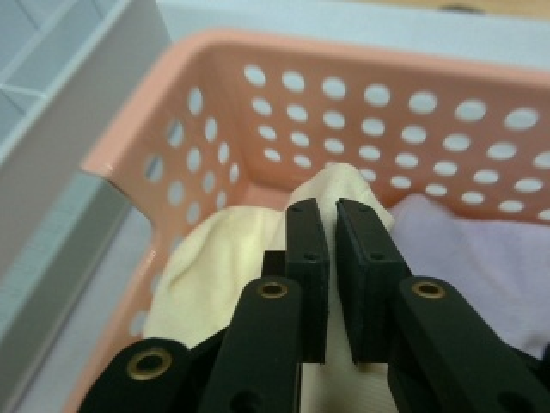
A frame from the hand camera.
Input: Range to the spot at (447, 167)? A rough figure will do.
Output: 139 millimetres
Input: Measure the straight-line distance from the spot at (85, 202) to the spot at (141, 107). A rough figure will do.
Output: 34 millimetres
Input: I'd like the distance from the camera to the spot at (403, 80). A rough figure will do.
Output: 115 millimetres
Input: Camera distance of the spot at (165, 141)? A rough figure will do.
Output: 126 millimetres
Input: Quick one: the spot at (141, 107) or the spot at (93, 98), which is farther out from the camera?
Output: the spot at (93, 98)
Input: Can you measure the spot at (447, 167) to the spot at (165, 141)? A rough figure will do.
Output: 103 millimetres
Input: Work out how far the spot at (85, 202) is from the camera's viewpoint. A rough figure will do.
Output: 104 millimetres
